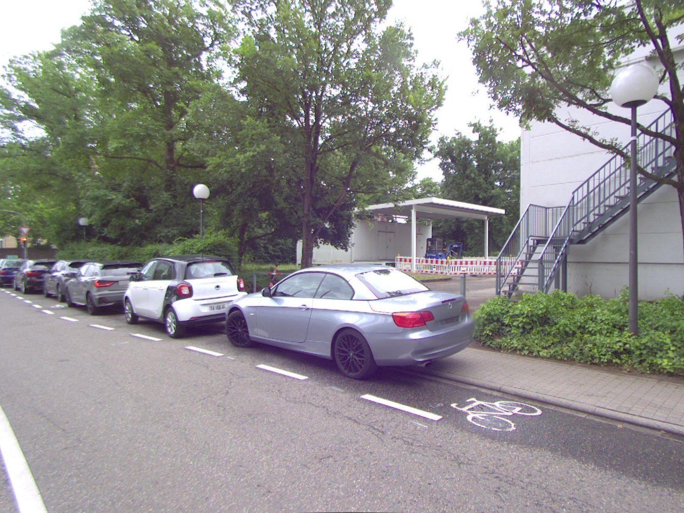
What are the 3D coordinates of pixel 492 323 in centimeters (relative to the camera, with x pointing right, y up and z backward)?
(258, -111, -711)

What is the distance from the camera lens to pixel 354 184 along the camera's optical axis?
16.6 metres

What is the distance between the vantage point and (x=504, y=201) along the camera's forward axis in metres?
40.4

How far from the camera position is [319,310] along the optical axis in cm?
575

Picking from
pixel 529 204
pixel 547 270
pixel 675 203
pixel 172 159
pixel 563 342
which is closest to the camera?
pixel 563 342

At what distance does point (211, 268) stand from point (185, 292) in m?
0.79

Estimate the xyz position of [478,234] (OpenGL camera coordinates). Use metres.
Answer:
(12.85, 2.05, -39.40)

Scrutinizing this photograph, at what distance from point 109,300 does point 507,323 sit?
1005cm

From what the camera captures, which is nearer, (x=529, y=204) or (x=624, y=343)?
(x=624, y=343)

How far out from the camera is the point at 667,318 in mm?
6293

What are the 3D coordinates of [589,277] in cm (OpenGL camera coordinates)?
(712, -58, -1189)

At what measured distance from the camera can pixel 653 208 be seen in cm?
1075

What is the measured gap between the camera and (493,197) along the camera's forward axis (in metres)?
37.8

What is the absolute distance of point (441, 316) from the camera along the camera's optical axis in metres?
5.32

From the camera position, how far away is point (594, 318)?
6496 millimetres

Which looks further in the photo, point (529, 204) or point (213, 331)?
point (529, 204)

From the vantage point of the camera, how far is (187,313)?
8027 millimetres

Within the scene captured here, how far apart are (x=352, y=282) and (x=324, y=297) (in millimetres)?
490

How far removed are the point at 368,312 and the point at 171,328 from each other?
15.2 feet

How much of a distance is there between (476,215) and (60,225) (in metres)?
33.3

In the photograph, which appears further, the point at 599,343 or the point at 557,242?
the point at 557,242

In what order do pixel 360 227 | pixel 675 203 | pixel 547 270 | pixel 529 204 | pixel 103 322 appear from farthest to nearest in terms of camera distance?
pixel 360 227 → pixel 529 204 → pixel 547 270 → pixel 103 322 → pixel 675 203

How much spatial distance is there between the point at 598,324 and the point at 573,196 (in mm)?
7116
